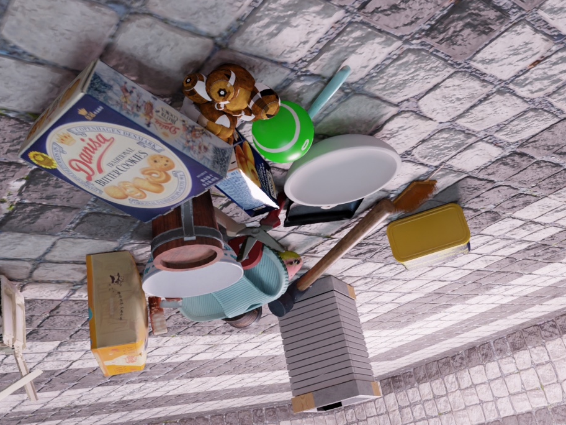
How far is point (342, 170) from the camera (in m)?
0.695
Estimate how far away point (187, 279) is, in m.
0.802
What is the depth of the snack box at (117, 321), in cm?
90.4
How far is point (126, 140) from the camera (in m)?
0.511
